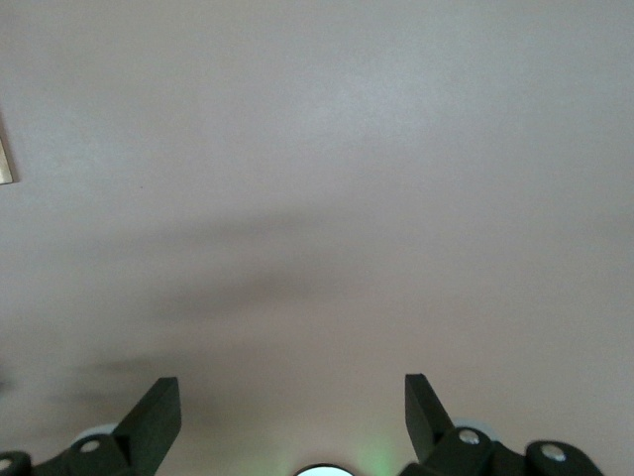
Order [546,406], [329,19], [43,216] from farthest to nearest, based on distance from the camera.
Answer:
[546,406] > [43,216] > [329,19]

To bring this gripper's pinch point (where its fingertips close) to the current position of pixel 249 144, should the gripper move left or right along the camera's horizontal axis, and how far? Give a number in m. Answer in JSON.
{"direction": "left", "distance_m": 0.091}

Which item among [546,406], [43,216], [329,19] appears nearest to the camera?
[329,19]

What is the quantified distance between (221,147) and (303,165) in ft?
0.400

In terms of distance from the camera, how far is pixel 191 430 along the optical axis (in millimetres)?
661

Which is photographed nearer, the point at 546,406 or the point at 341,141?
the point at 341,141

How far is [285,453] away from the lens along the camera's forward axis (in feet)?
2.208

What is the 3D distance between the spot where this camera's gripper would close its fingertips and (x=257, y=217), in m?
0.433

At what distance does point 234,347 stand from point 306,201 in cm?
26.7

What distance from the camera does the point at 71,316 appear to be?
2.009 feet

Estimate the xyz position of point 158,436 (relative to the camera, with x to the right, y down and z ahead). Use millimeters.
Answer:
(-56, 68, 132)

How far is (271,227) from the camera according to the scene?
0.582 meters

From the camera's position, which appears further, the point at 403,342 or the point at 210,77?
the point at 403,342

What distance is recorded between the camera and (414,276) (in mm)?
601

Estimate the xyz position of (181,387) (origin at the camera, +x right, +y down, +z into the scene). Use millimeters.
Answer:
(-232, 248, 641)

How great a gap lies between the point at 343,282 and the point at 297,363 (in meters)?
0.159

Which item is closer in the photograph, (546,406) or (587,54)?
(587,54)

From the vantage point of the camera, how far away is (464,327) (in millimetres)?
621

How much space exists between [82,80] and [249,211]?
294mm

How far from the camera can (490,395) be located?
0.650 m

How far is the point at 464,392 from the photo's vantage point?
648mm

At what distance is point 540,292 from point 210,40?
0.623 m

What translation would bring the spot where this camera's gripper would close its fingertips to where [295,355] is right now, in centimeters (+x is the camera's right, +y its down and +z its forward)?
(-2.8, 13.1, 46.6)

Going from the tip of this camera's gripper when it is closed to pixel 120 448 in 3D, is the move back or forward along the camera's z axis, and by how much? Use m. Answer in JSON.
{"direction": "back", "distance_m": 0.054}

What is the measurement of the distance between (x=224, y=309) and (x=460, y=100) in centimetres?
47.4

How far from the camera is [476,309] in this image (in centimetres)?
61.5

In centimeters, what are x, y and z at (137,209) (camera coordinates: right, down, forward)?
(-27.4, -4.5, 57.4)
